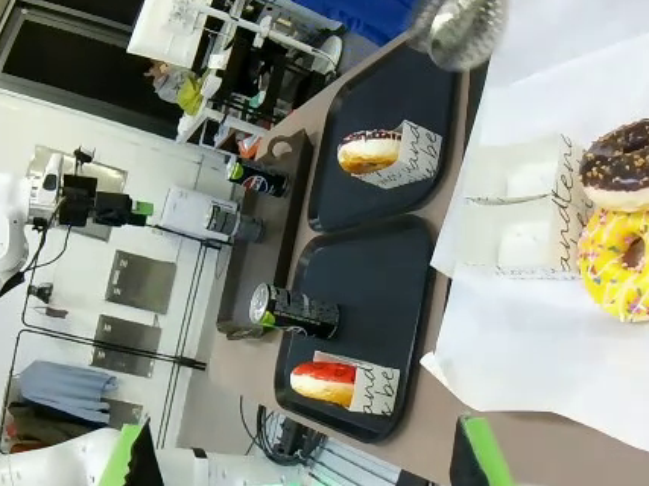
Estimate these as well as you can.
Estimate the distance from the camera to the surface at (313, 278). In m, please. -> 0.838m.
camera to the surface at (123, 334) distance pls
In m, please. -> 4.052m.
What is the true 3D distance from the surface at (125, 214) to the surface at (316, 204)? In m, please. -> 0.329m.
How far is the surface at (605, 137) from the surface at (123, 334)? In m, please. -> 4.163m.
